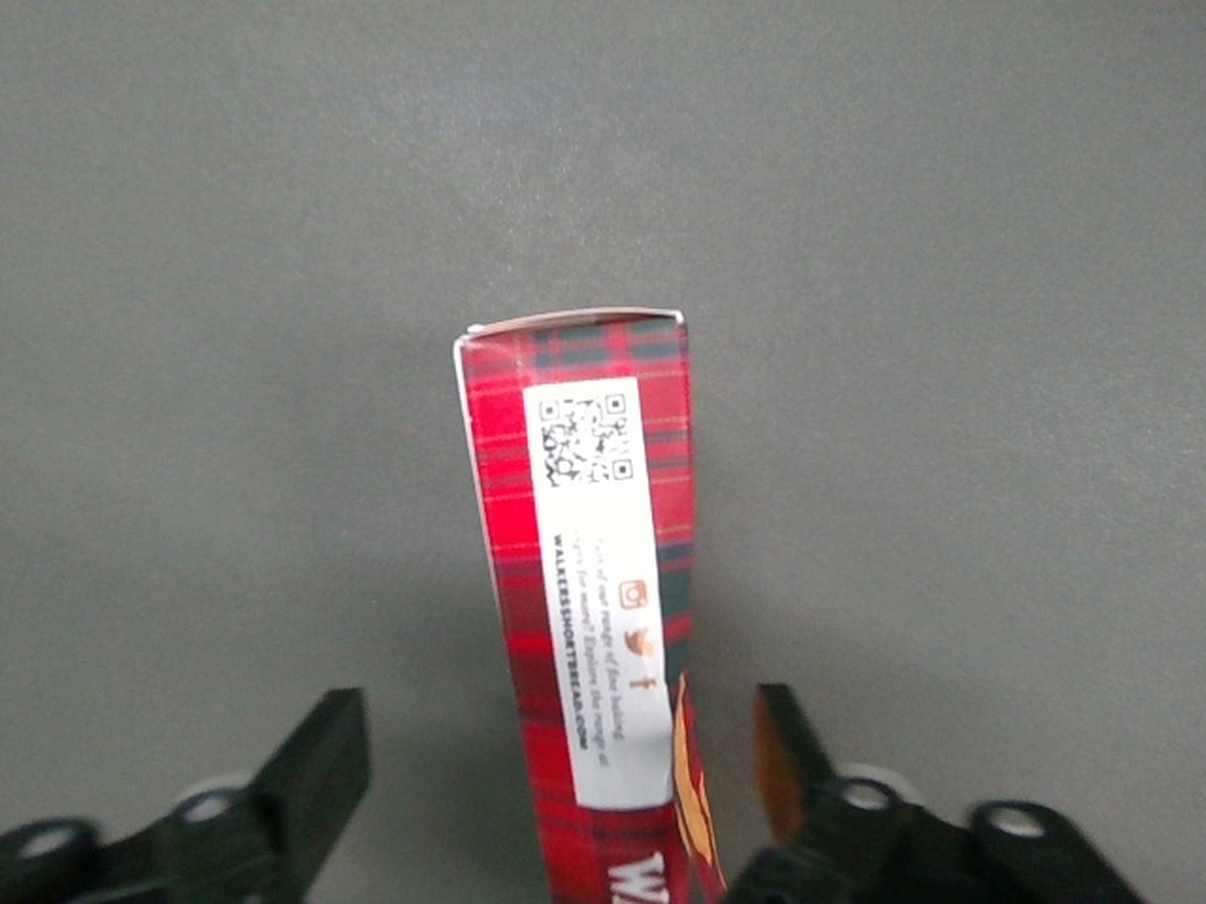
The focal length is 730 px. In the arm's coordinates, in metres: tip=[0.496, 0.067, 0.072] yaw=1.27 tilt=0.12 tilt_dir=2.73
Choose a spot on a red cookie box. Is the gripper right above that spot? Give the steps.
Red cookie box: at (594, 603)
Going straight down, the gripper lands at: (554, 695)
Gap right in the picture ≈ 0.010 m
Gap up in the picture ≈ 0.029 m
Picture right, in the arm's axes = (cos(yaw), sin(yaw)) = (cos(1.27), sin(1.27)) = (0.296, 0.955)
Picture up, in the arm's axes = (-sin(yaw), cos(yaw)) = (-0.955, 0.296)
Move = gap right × picture right + gap up × picture up = 0.010 × (0.296, 0.955) + 0.029 × (-0.955, 0.296) = (-0.025, 0.018) m
New position = tip + move = (0.496, 0.067) + (-0.025, 0.018) = (0.471, 0.085) m
Length of the move = √((-0.025)² + 0.018²) = 0.031 m
Lined up (within 0.02 m)? 0.031 ≥ 0.02, so no
